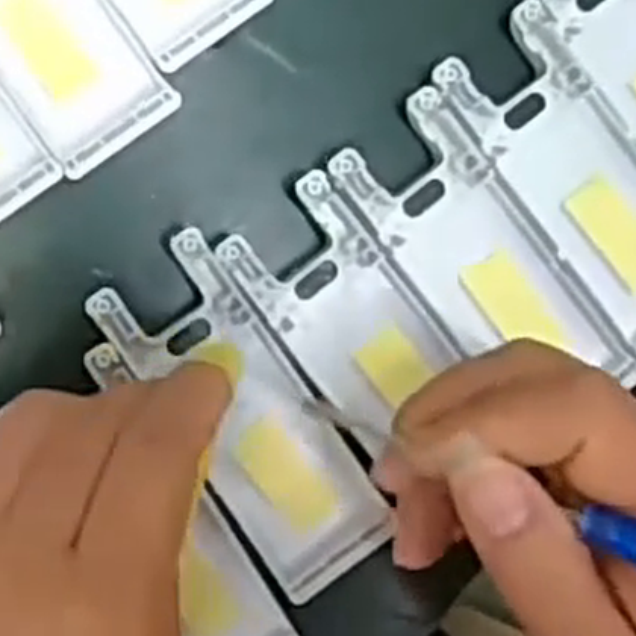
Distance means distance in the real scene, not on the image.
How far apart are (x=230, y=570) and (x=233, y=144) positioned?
0.124 metres

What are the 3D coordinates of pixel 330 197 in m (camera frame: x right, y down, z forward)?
(0.004, -0.035, 0.342)

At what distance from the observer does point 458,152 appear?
1.156ft

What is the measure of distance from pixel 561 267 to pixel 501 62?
0.206ft

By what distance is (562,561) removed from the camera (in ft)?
0.900

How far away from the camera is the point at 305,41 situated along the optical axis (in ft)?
1.139

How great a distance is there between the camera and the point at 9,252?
328 mm

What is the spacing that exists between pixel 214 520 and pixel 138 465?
85 mm

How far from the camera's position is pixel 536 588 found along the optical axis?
275 mm

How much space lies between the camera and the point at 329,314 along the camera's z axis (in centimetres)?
35.2

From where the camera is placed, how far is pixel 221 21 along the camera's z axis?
32.5 cm

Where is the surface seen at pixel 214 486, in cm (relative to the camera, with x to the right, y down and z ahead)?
(-3.0, 4.8, 34.6)

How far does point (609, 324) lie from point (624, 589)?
3.87 inches

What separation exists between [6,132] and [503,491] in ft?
0.533

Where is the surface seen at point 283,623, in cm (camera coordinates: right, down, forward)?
(-1.1, 8.7, 35.2)

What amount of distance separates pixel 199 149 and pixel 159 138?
0.013m

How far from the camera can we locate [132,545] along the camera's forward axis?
0.259 meters

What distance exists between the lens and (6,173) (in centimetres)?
32.1
